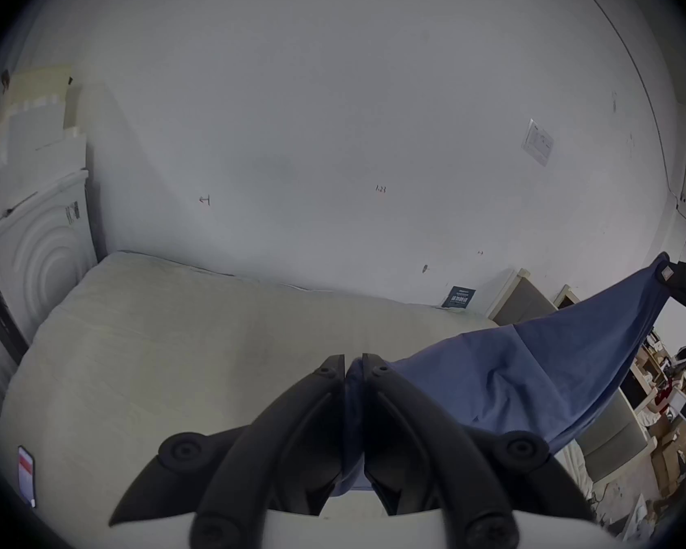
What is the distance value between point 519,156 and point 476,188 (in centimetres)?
29.5

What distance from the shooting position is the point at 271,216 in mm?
847

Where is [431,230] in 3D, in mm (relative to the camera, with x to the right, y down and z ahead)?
(380, -186, 939)

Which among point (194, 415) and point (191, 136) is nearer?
point (194, 415)

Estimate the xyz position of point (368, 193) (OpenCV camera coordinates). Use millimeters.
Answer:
(94, -304, 830)

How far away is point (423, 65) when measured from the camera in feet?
1.841

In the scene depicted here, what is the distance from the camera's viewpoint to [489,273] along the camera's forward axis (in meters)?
1.111

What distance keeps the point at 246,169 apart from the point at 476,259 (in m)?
1.120

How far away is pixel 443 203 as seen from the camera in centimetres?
87.2

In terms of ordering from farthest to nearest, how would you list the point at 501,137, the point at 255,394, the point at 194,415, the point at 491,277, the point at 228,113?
the point at 491,277 → the point at 501,137 → the point at 228,113 → the point at 255,394 → the point at 194,415

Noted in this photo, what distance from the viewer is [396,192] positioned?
2.745ft

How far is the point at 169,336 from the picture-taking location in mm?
537

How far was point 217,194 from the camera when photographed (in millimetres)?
774

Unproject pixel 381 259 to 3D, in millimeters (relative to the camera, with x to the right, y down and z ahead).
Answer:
(169, -63, 995)

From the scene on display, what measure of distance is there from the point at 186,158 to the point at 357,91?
26.58 inches

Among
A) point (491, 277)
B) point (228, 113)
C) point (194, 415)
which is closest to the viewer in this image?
point (194, 415)

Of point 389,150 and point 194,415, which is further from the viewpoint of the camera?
point 389,150

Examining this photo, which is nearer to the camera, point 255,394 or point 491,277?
point 255,394

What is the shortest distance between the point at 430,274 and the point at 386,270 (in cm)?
23.2

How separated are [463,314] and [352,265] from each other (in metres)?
0.700

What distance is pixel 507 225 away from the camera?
0.954 m

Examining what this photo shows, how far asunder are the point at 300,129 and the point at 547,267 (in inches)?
65.28

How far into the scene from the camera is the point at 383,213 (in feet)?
2.886
